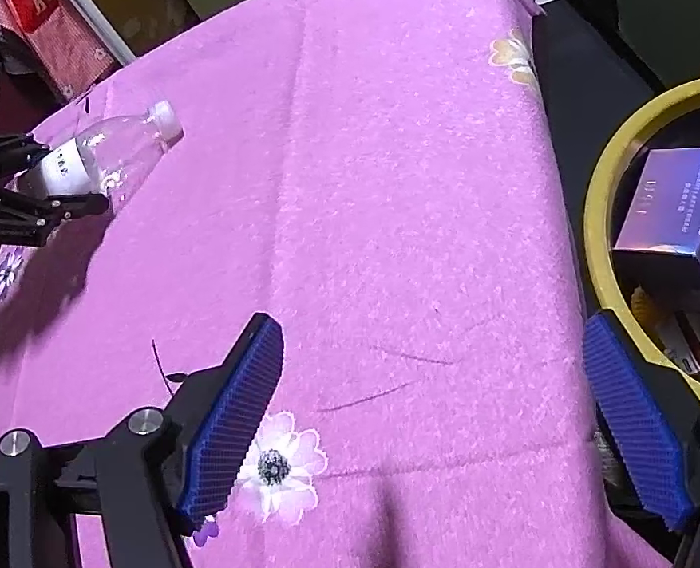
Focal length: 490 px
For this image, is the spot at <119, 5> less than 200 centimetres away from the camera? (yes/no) Yes.
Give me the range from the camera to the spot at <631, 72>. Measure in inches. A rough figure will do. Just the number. 40
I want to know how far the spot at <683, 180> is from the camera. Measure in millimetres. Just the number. 228
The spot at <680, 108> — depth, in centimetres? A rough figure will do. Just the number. 24
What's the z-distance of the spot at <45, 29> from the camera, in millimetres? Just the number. 1043
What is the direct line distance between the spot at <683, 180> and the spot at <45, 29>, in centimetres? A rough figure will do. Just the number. 147
